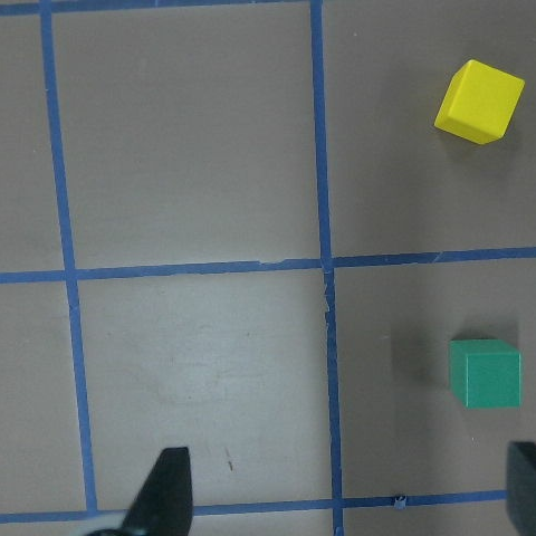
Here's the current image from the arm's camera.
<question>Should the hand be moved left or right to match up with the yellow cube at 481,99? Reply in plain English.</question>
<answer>To bring the tool in line with the yellow cube at 481,99, nudge it right.</answer>
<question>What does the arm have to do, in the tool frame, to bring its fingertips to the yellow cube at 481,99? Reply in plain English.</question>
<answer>The TCP reaches the yellow cube at 481,99 after a tool-frame translation of 13.0 cm right, 16.6 cm up and 28.4 cm forward.</answer>
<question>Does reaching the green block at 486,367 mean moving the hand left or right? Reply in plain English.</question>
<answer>Aligning the TCP with the green block at 486,367 requires a shift to the right.</answer>
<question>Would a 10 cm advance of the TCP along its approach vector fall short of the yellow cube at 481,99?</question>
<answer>yes</answer>
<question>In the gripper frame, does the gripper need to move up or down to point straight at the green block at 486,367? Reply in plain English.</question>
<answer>In the end effector's frame, pointing straight at the green block at 486,367 requires the gripper to move down.</answer>
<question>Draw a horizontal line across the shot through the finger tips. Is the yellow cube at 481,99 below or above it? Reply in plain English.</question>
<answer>The yellow cube at 481,99 appears above the finger tips in the shot.</answer>
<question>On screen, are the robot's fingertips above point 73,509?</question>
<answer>Yes.</answer>
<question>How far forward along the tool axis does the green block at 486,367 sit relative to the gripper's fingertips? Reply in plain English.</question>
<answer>In the pointing direction, the distance still to close between the jaws and the green block at 486,367 is 28.3 cm.</answer>
